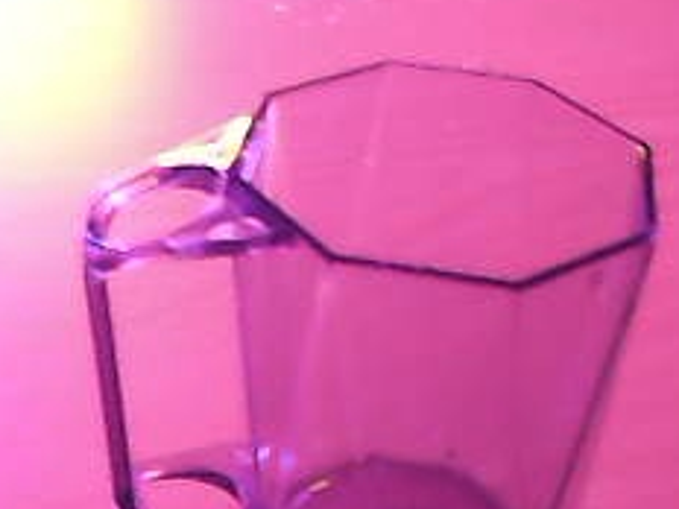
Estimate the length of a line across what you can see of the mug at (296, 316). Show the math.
Actual size ≈ 9.8 cm
Opposite edges: (85, 247), (597, 414)
Apparent size = √((597 - 85)² + (414 - 247)²) = 539 px
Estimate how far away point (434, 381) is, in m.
0.227
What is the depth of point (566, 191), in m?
0.265
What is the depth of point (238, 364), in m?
0.352
